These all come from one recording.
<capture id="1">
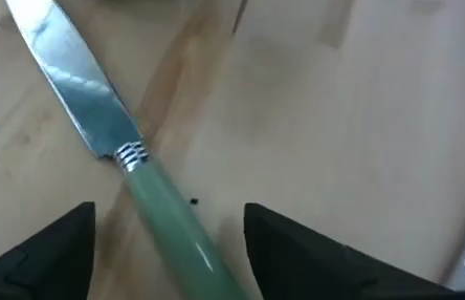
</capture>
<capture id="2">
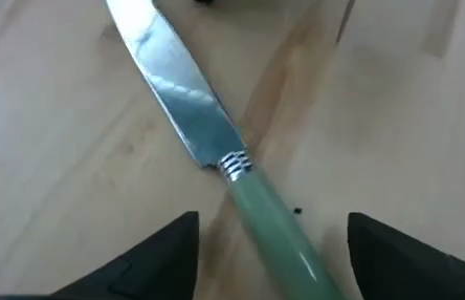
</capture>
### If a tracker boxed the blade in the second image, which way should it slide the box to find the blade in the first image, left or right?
left

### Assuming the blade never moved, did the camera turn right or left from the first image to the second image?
left

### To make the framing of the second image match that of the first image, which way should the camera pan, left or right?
right

